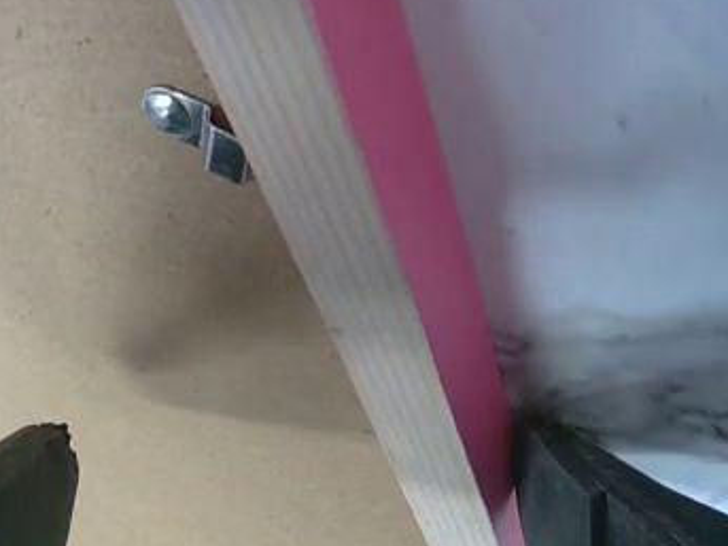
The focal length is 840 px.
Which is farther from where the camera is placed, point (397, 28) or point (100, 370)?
point (100, 370)

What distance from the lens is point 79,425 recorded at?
0.192 meters

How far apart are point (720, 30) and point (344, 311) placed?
5.5 cm

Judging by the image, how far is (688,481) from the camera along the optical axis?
0.472 feet

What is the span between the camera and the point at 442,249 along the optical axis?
11.2cm

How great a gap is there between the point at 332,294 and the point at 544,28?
42 millimetres

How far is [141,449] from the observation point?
0.622ft

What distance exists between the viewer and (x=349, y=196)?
0.322ft

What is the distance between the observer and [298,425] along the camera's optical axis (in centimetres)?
15.9

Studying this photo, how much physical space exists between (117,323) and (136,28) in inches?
2.59

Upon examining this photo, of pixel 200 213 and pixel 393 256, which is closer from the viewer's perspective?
pixel 393 256

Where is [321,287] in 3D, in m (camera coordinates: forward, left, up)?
(0.111, 0.006, -0.002)

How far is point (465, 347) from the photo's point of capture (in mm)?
123

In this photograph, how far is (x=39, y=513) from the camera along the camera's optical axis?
123 millimetres

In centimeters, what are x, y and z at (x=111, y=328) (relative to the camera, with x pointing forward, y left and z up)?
(15.8, 4.9, -1.1)

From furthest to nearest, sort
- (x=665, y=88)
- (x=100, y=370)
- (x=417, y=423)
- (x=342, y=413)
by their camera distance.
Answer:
(x=100, y=370), (x=342, y=413), (x=417, y=423), (x=665, y=88)

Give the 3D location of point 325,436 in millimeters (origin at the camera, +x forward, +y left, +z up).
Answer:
(159, 7, -31)

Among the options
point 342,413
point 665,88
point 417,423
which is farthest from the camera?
point 342,413

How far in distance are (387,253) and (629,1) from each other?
0.124ft

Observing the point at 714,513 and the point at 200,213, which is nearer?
the point at 714,513

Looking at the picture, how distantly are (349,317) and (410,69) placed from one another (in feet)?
0.110

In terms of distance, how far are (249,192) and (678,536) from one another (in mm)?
72

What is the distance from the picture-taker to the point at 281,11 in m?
0.085
